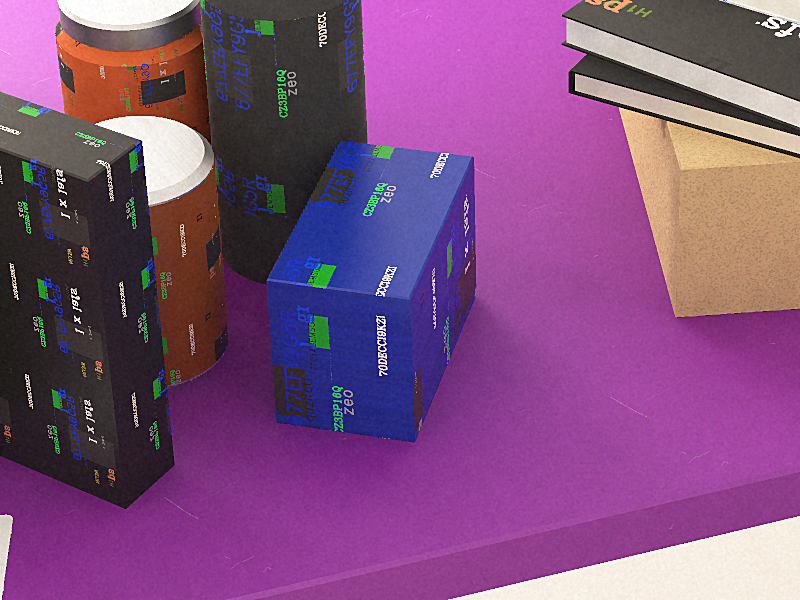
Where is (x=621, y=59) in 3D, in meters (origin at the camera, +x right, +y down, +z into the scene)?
(0.106, -0.115, 1.325)

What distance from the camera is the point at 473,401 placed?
1.277m

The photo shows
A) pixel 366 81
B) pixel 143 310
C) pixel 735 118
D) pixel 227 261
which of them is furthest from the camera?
pixel 366 81

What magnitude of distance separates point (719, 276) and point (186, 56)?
0.275 meters

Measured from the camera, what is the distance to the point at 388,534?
1.203 meters

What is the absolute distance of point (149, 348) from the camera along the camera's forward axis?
3.927 feet

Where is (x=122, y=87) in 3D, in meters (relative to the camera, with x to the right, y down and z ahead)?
(-0.132, -0.101, 1.320)

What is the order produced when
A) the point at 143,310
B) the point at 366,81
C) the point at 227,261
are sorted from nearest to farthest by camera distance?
the point at 143,310 → the point at 227,261 → the point at 366,81

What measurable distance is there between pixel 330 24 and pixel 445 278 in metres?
0.129

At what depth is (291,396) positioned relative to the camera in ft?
4.121

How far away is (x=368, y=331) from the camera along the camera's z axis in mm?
1222

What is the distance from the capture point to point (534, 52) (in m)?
1.530

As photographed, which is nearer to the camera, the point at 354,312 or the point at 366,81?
the point at 354,312

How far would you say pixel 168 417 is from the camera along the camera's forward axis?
1.228 meters

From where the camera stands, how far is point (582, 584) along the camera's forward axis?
7.818 ft

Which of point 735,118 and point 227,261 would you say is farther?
point 227,261

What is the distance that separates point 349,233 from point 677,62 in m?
0.183

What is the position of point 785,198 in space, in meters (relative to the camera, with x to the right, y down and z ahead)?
(0.180, -0.047, 1.289)

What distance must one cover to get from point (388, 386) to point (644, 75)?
206 mm

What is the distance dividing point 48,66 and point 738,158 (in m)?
0.438

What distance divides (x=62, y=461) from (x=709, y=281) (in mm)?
319

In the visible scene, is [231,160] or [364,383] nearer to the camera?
[364,383]

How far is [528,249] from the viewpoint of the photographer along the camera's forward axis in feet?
4.512
